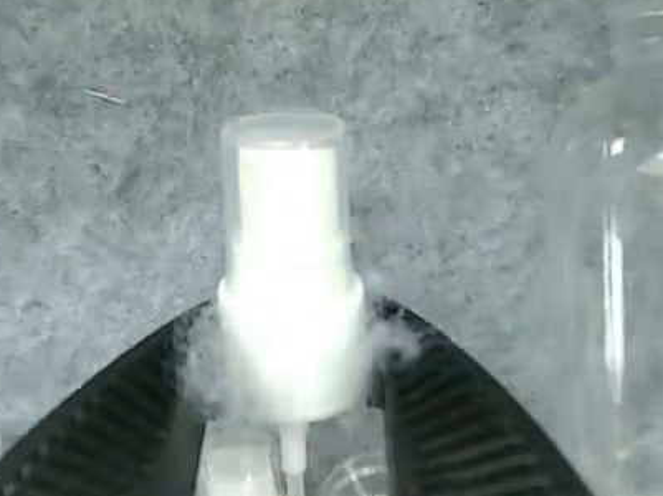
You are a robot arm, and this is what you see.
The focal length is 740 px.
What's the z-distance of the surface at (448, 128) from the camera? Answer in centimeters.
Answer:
Looks like 15 cm.
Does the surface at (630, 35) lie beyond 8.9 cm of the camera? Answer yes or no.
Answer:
yes
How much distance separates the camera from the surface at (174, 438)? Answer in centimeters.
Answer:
The surface at (174, 438) sits about 10 cm away.
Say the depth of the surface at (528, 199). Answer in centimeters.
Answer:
15 cm.
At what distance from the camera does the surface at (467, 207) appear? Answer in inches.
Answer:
The surface at (467, 207) sits about 6 in away.
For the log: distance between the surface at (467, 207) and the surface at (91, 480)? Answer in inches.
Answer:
Close to 4 in.
